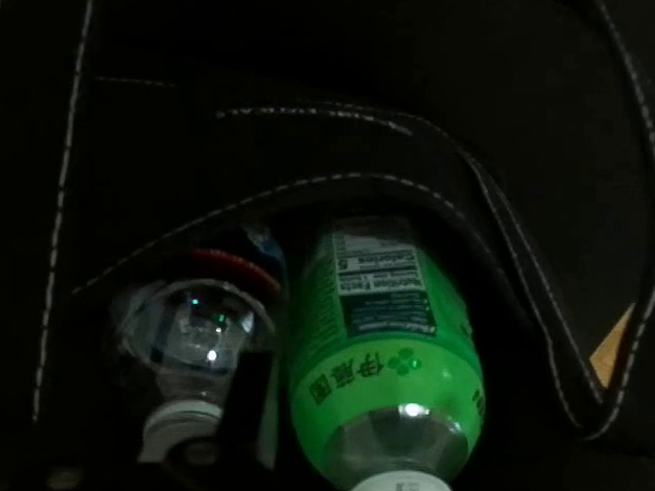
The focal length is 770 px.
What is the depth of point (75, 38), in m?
0.213
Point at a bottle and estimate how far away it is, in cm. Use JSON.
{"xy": [387, 402], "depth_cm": 22.2}
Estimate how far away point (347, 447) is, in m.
0.222
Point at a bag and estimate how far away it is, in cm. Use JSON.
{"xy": [229, 73], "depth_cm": 41.9}
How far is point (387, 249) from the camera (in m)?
0.268
